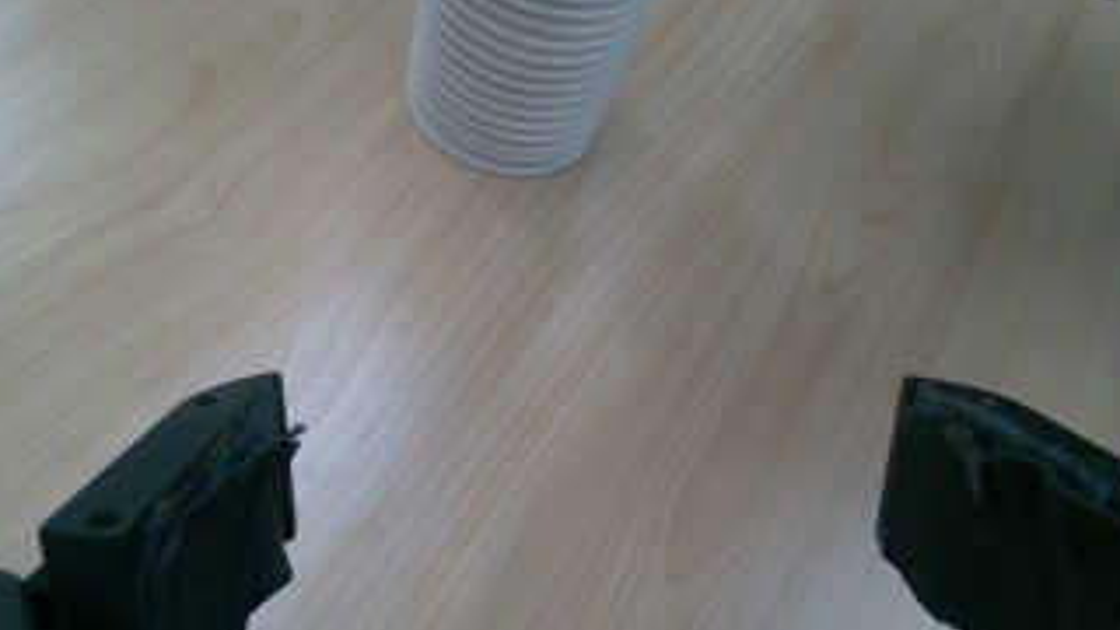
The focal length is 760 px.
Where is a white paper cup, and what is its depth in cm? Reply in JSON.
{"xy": [519, 61], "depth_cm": 22.6}
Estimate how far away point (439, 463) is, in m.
0.213
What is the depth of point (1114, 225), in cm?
32.8
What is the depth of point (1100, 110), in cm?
36.6
